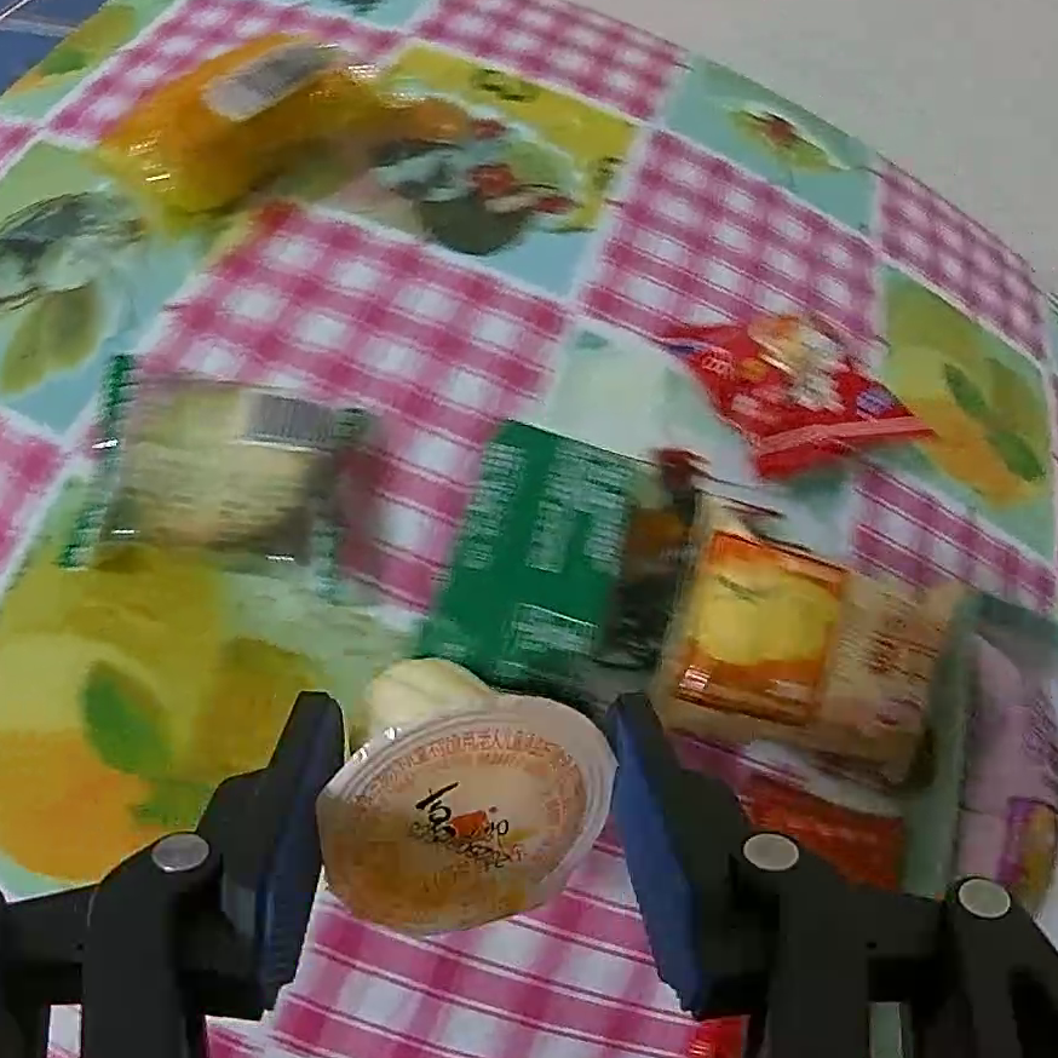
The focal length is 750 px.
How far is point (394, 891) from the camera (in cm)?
10.2
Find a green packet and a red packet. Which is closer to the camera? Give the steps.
Green packet: at (519, 611), depth ≈ 18.0 cm
Red packet: at (775, 377), depth ≈ 20.7 cm
Depths: 18.0 < 20.7
Closer: green packet
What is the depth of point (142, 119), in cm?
21.1
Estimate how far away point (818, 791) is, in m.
0.198
